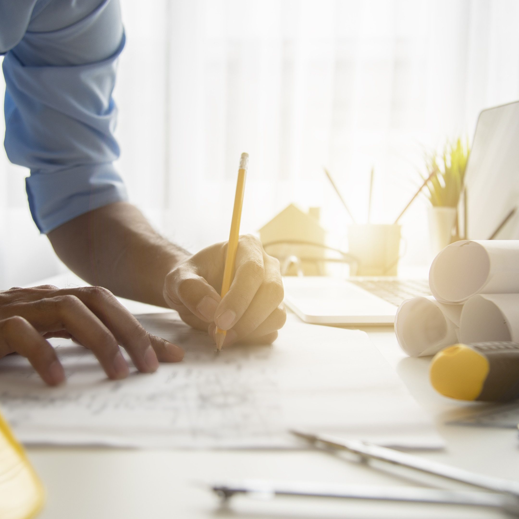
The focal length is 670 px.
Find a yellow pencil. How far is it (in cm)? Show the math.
Location: (233, 240)
Opposite edges: (217, 349), (244, 153)
Span in pixels = sqrt((244 - 217)^2 + (349 - 153)^2) = 198 px
True span: about 17.8 cm
Distance from the camera = focal length * true span / span in pixels = 670 * 17.8 / 198 = 60.2 cm
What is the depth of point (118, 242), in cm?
85.1
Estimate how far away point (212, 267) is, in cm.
66.3
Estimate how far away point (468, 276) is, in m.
0.515
